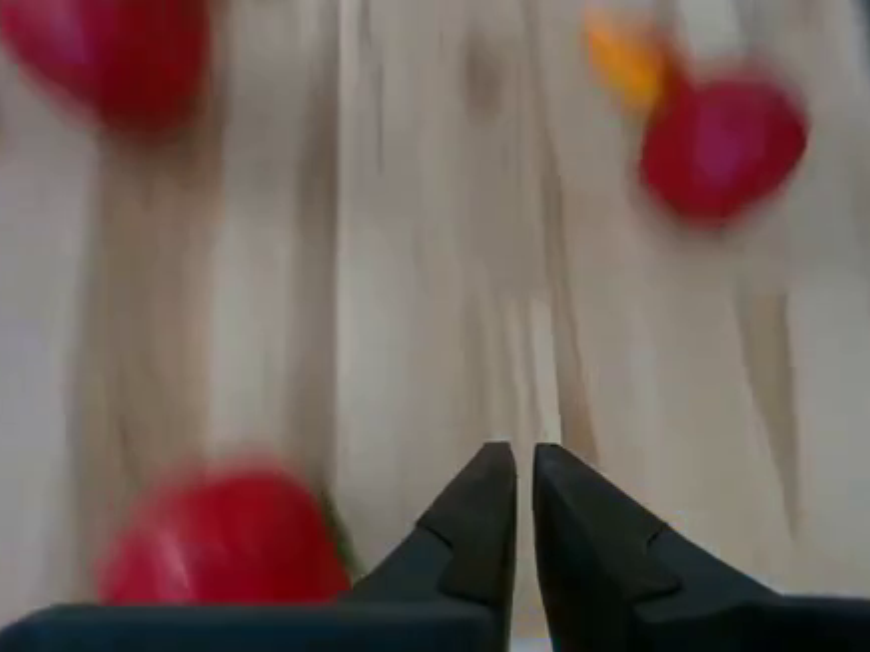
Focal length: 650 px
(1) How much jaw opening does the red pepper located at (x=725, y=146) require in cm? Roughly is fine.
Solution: 6 cm
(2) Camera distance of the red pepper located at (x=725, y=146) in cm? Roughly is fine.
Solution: 26 cm
